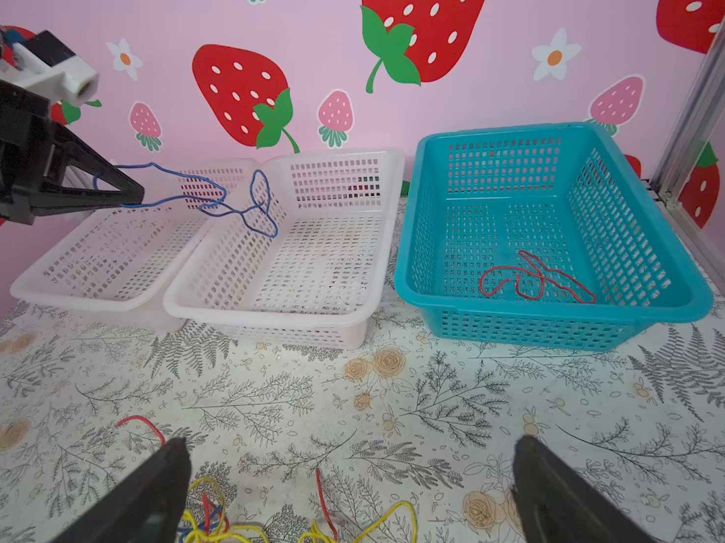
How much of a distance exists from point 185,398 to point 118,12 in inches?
23.73

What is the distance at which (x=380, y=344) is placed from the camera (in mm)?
419

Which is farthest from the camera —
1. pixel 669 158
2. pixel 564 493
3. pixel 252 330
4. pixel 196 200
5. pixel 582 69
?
pixel 196 200

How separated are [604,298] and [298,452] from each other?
38.4cm

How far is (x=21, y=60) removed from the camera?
25.8 centimetres

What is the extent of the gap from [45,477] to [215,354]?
0.703ft

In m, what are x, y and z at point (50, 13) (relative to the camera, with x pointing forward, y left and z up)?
(0.551, 0.544, 0.420)

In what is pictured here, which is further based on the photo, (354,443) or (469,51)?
(469,51)

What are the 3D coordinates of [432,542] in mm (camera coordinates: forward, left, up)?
(281, -59, -213)

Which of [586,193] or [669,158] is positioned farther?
[669,158]

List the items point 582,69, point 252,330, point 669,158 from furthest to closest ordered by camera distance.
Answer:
1. point 669,158
2. point 582,69
3. point 252,330

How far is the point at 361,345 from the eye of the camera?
0.422 meters

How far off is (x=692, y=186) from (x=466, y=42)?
1.363 feet

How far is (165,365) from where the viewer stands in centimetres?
45.1

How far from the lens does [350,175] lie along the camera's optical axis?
23.04 inches

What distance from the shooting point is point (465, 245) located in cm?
51.1

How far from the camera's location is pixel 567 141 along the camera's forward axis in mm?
509

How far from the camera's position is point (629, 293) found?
1.177 ft

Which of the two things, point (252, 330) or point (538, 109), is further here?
point (538, 109)

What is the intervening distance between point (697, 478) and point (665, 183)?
460 millimetres

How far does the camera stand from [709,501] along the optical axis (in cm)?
27.4

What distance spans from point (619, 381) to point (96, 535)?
1.398 ft

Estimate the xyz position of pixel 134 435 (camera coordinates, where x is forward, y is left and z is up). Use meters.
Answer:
(0.388, 0.273, -0.185)
